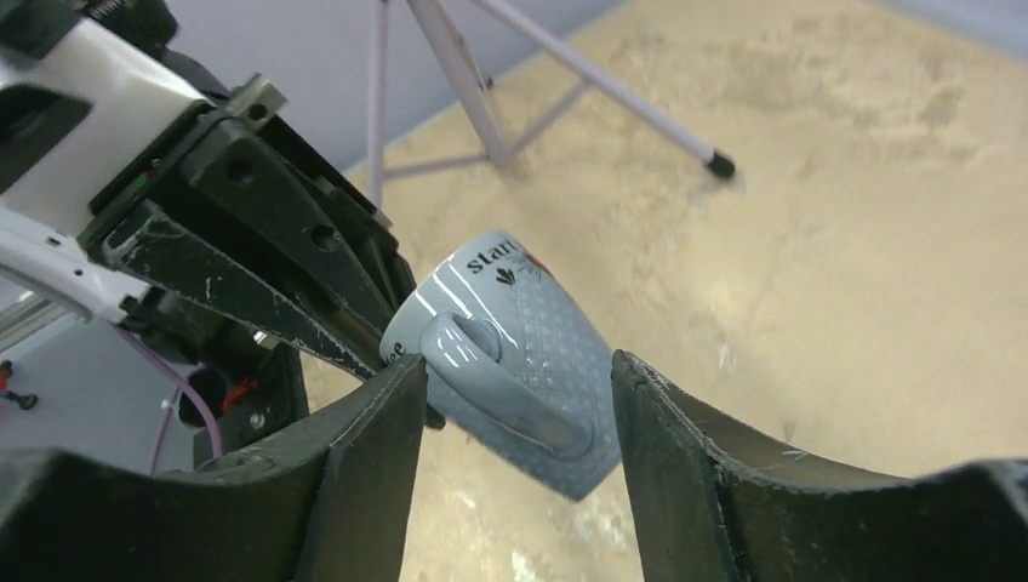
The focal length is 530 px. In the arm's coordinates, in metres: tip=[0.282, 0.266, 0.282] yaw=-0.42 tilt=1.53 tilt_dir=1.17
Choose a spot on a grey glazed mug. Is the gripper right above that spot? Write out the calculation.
Grey glazed mug: at (501, 332)
Spot straight below the gripper: (535, 419)
Gap right in the picture: about -0.007 m
Gap up in the picture: about 0.026 m
Picture right, in the arm's axes = (cos(yaw), sin(yaw)) = (cos(-0.42), sin(-0.42)) = (0.913, -0.408)
Picture up, in the arm's axes = (-sin(yaw), cos(yaw)) = (0.408, 0.913)
Move = gap right * picture right + gap up * picture up = -0.007 * (0.913, -0.408) + 0.026 * (0.408, 0.913) = (0.004, 0.027) m
Goal = tip + move = (0.282, 0.266) + (0.004, 0.027) = (0.286, 0.293) m
Distance to move = sqrt(0.004^2 + 0.027^2) = 0.027 m
Lined up (within 0.02 m)? 0.027 >= 0.02, so no
